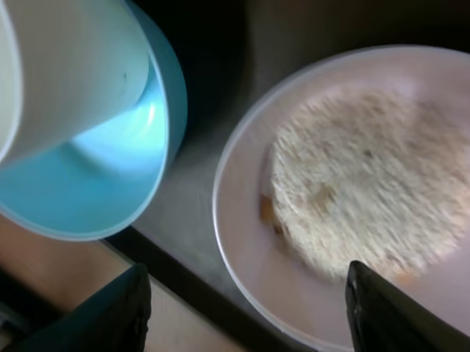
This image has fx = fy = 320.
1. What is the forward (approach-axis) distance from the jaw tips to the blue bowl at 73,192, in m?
It's 0.079 m.
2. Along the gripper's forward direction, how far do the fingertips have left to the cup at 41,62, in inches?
About 0.5 in, forward only.
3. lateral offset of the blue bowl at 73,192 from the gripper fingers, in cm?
About 9.1 cm to the left, I think.
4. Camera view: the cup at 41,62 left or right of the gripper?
From what I can see, left.
